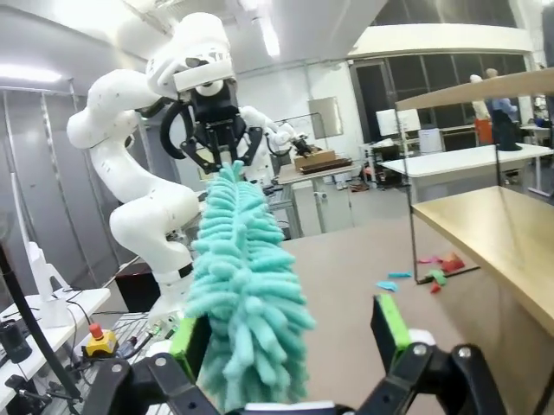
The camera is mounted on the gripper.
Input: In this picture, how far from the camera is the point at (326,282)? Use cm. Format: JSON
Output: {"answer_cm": 66.5}
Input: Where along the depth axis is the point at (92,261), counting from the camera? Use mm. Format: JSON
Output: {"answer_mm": 3595}
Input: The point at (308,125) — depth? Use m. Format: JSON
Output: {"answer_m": 6.159}
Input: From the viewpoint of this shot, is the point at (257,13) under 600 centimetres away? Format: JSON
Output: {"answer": true}
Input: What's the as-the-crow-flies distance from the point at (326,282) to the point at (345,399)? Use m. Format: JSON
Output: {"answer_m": 0.333}
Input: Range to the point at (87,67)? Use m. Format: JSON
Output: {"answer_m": 3.014}
